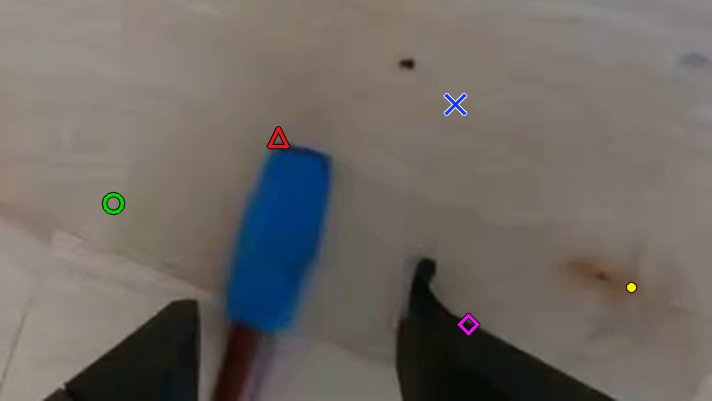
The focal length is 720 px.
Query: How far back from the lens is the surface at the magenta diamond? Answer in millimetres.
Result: 99
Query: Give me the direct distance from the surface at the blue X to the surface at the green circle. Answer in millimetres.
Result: 48
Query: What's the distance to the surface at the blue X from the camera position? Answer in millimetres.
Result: 98
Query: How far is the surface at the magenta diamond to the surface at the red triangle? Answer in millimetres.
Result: 36
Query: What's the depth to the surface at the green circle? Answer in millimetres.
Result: 96
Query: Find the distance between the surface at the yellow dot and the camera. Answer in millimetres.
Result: 105
